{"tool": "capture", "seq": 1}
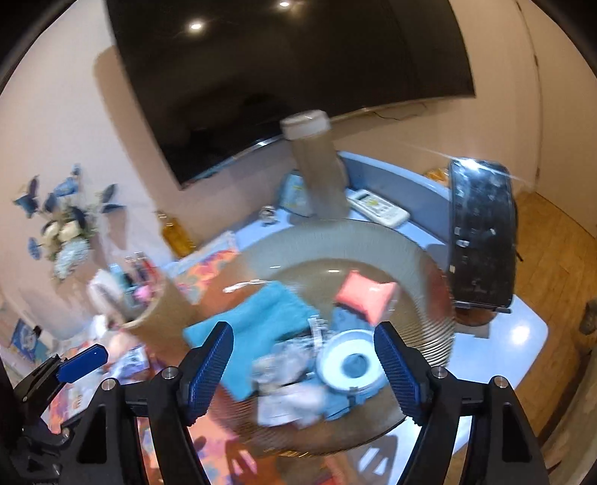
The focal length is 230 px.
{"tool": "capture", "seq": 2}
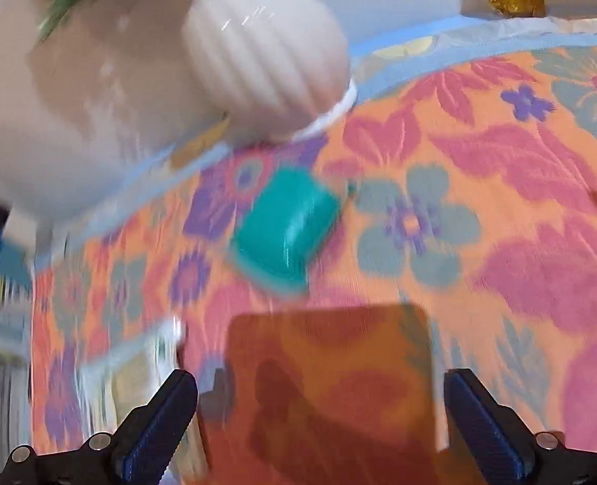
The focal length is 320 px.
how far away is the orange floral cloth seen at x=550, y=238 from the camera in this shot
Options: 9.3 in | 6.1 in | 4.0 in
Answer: 4.0 in
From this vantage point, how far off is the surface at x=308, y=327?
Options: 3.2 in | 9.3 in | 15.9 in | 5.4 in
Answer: 5.4 in
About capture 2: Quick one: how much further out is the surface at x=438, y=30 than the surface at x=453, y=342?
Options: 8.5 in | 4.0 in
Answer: 4.0 in
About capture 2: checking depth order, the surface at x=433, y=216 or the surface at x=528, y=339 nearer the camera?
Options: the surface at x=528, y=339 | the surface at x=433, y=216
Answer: the surface at x=528, y=339
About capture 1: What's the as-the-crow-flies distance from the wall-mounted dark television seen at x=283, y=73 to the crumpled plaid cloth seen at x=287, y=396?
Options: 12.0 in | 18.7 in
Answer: 18.7 in
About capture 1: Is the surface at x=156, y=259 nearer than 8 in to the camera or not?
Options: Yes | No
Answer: No
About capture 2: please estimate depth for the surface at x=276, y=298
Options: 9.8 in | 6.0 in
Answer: 6.0 in
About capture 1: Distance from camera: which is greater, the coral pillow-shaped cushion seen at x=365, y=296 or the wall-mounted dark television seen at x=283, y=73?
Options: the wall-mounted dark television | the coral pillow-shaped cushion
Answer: the wall-mounted dark television
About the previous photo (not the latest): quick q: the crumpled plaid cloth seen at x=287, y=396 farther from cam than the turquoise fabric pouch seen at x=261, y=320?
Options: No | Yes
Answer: No
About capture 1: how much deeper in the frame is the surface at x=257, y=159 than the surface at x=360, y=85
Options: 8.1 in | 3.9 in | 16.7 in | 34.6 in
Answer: 3.9 in
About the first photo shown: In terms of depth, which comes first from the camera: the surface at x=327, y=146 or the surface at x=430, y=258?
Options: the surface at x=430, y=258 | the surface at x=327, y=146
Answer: the surface at x=430, y=258
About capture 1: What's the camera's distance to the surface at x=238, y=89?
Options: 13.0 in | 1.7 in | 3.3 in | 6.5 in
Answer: 13.0 in
